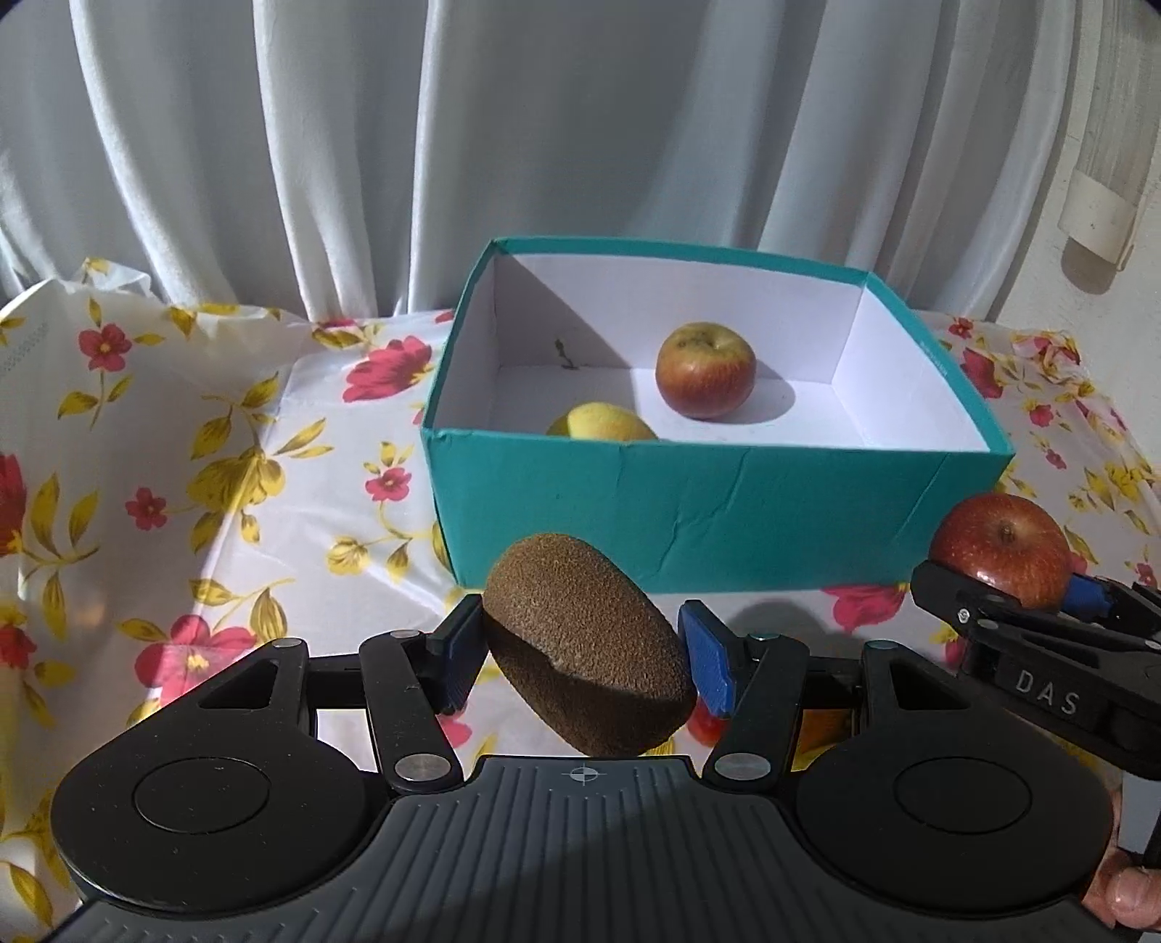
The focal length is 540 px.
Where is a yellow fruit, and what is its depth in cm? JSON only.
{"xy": [606, 423], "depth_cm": 28.7}
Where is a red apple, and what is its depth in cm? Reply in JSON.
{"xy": [1004, 547], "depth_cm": 15.5}
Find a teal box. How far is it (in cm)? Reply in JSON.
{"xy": [712, 508], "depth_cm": 22.6}
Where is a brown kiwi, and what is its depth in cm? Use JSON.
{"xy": [584, 645], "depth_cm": 11.8}
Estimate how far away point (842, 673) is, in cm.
8.4
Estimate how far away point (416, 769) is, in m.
0.061
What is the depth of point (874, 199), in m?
0.447
